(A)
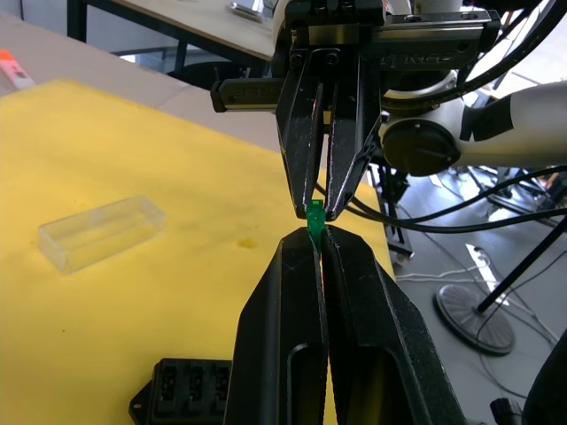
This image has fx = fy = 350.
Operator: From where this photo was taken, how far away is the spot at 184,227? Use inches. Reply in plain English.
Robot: The z-distance from the camera to the spot at 184,227 is 13.3in.
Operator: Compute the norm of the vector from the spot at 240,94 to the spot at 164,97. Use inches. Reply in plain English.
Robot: From the spot at 240,94 to the spot at 164,97 it is 18.7in.
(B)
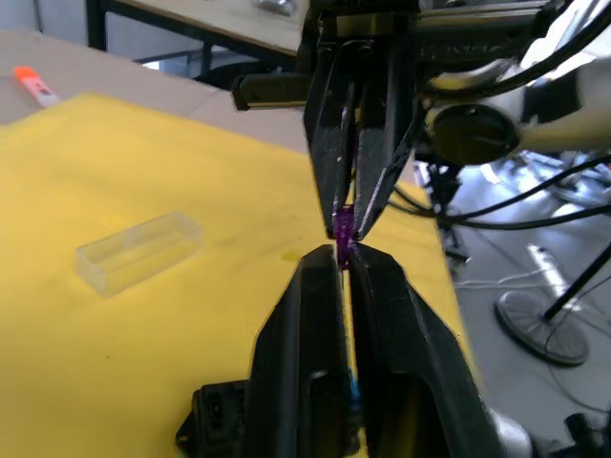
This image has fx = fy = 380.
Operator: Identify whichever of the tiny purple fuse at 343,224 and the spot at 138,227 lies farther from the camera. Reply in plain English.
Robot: When the tiny purple fuse at 343,224 and the spot at 138,227 are compared by camera distance, the farther is the spot at 138,227.
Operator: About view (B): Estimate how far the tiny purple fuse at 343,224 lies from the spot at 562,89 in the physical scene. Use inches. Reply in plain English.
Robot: As the crow flies, the spot at 562,89 to the tiny purple fuse at 343,224 is 10.3in.
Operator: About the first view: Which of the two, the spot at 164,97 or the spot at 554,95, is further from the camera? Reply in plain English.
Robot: Measured from the camera, the farther of the spot at 164,97 and the spot at 554,95 is the spot at 164,97.
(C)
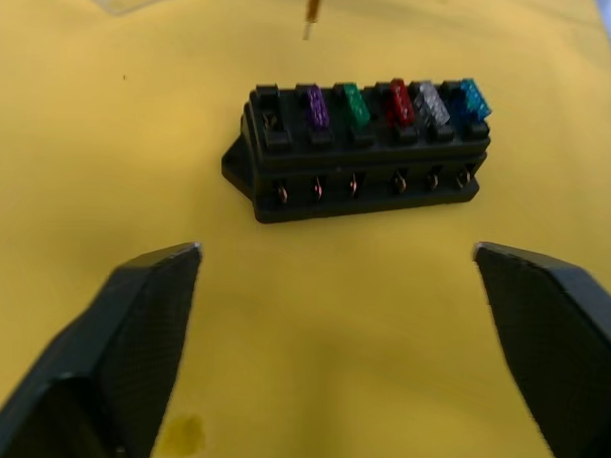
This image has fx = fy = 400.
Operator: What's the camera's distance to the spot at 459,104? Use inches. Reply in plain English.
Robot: The distance from the camera to the spot at 459,104 is 6.1in.
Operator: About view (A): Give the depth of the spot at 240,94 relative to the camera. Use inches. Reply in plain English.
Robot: The depth at the spot at 240,94 is 7.1in.
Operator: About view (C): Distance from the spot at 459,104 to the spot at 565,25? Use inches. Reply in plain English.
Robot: The estimated distance from the spot at 459,104 to the spot at 565,25 is 7.7in.
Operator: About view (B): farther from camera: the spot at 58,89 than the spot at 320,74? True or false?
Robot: true
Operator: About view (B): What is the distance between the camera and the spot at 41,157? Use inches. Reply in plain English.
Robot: Measured from the camera, the spot at 41,157 is 15.1in away.
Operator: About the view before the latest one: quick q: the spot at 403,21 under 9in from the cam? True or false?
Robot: true
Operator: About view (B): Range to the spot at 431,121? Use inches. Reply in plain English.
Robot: The depth at the spot at 431,121 is 11.2in.
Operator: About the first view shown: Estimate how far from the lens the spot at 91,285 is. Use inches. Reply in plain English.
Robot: Seen from the camera, the spot at 91,285 lies at a depth of 10.1in.
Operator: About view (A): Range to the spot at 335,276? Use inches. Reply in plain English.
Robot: Along the camera's viewing axis, the spot at 335,276 is 2.9in out.
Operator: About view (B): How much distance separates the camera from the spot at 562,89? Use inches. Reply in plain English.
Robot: In camera coordinates, the spot at 562,89 has a depth of 10.6in.
